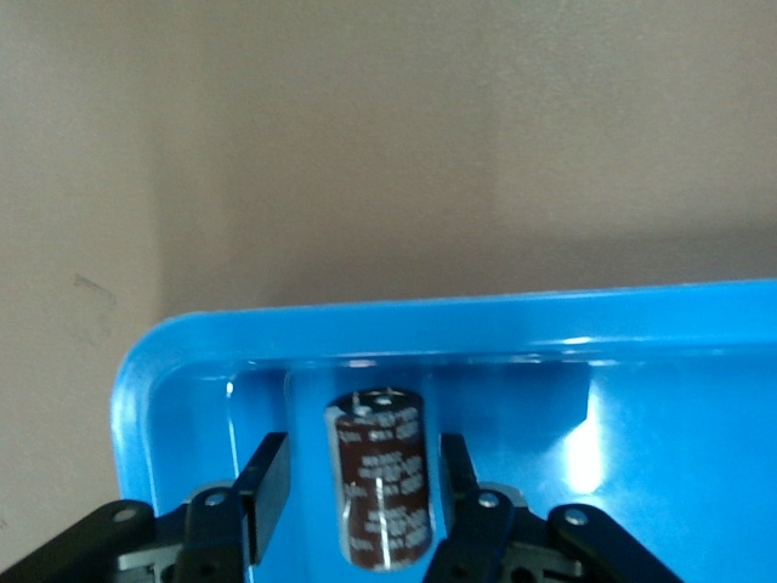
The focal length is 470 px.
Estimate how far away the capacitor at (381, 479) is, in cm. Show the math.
Actual span ≈ 2.7 cm
Endpoints: (335, 485), (427, 474)
Apparent span = √((427 - 335)² + (485 - 474)²) = 93 px
Depth = focal length × actual span / apparent span = 470 × 2.7 / 93 = 13.6 cm
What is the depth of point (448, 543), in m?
0.092
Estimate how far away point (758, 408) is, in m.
0.133
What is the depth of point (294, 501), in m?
0.169
